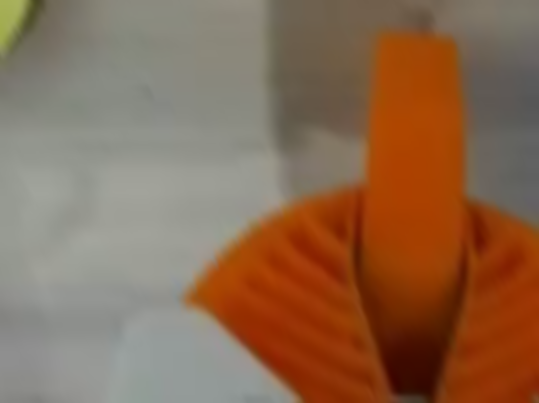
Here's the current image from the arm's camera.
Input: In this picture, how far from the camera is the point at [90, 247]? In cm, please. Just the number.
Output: 29.3
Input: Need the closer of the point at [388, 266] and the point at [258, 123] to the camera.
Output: point at [388, 266]
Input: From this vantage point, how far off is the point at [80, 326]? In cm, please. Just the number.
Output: 31.0
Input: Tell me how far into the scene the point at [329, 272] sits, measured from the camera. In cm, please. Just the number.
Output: 17.5
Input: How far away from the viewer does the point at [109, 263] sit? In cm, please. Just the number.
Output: 29.6
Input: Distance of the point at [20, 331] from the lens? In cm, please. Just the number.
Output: 31.1
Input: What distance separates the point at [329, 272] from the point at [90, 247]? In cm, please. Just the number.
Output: 13.3
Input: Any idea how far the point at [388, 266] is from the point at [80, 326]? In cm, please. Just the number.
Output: 15.4
